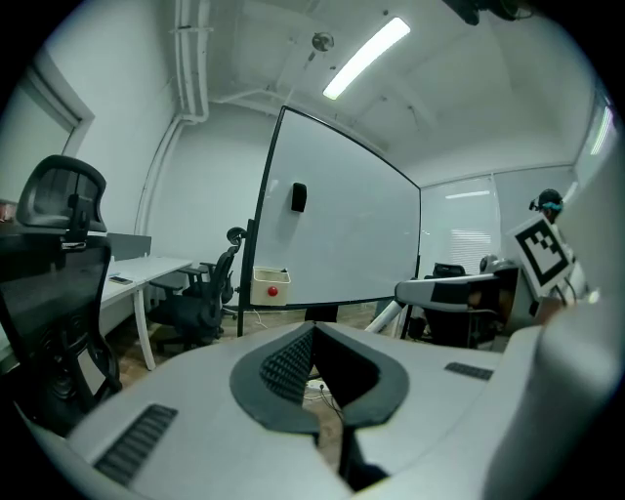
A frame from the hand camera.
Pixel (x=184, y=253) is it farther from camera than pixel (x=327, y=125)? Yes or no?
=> yes
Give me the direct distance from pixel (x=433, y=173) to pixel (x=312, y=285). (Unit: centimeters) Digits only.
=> 297.5
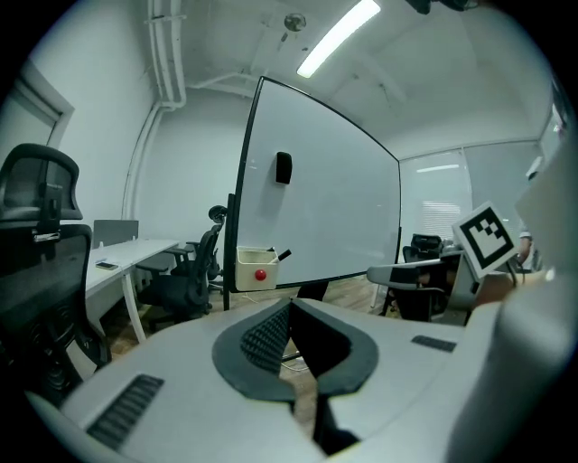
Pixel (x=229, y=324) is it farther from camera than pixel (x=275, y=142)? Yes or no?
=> no
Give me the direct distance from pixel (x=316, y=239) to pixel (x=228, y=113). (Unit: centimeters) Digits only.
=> 266.9
